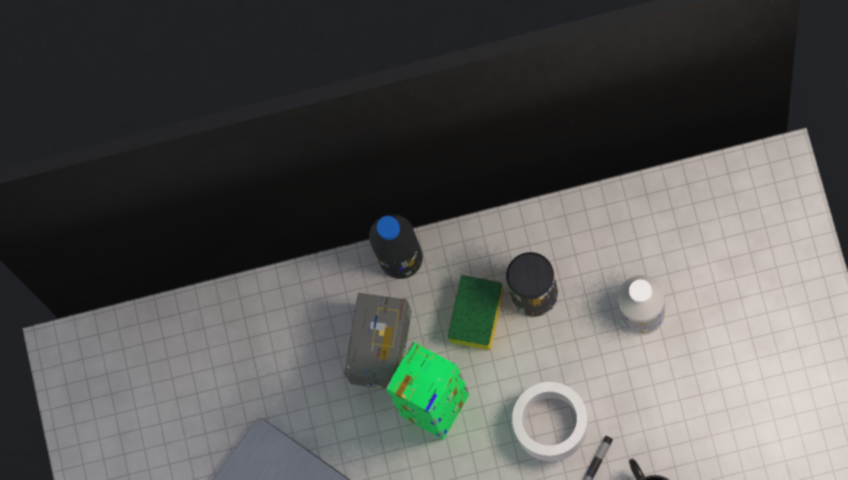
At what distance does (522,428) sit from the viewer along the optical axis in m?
4.000

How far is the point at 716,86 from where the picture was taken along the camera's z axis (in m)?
4.183

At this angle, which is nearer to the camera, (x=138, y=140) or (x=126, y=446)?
(x=138, y=140)

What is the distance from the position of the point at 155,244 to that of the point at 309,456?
17.31 inches

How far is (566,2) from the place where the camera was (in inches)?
193.50

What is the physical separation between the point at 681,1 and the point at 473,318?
55.6cm

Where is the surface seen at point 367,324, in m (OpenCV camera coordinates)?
(-0.078, 0.117, 4.028)

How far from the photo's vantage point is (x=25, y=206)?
3.958 meters

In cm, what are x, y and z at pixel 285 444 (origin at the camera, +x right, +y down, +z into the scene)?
(-19.4, 28.6, 406.2)

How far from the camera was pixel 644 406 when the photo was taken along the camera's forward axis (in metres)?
4.040

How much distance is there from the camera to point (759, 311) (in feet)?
13.311

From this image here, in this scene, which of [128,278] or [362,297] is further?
[128,278]

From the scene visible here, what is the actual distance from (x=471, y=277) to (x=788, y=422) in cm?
48.4

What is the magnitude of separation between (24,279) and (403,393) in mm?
720

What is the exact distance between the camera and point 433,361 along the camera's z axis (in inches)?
152.57

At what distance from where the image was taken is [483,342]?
4.043m

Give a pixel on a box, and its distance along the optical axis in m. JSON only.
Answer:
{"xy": [428, 390], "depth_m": 3.866}
